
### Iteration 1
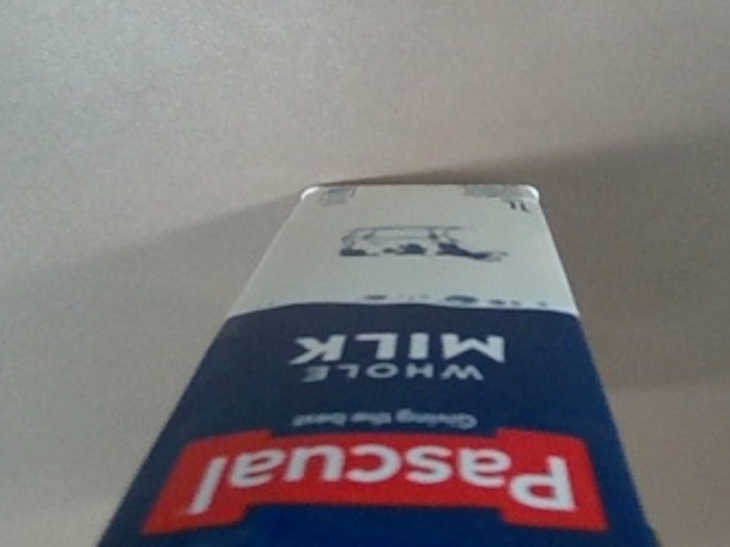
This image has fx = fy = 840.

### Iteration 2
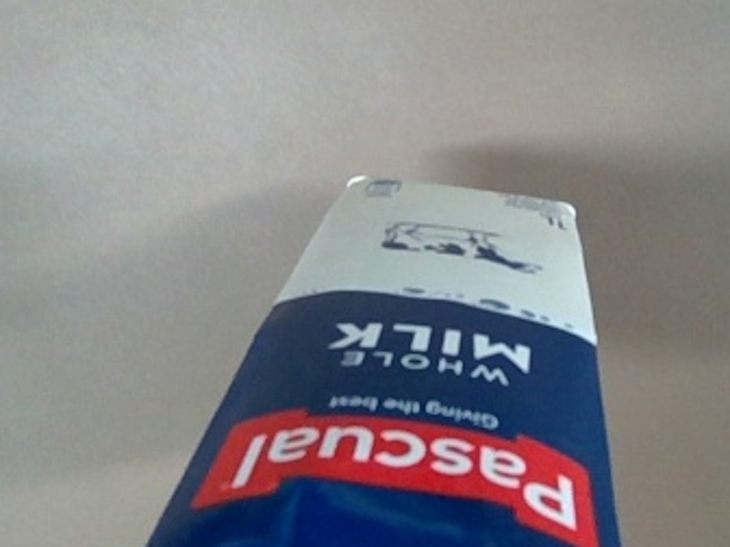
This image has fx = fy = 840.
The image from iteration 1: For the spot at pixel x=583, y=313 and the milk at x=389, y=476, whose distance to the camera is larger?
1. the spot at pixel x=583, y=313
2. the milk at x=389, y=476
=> 1
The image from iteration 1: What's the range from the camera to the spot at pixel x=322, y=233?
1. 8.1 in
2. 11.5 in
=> 1
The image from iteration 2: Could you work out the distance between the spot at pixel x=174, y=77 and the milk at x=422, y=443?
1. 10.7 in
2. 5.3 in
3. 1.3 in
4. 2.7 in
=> 1
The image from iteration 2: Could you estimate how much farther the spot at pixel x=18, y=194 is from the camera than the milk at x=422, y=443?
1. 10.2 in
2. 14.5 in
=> 1
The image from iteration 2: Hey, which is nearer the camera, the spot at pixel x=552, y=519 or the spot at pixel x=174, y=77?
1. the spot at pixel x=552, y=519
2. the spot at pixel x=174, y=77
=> 1
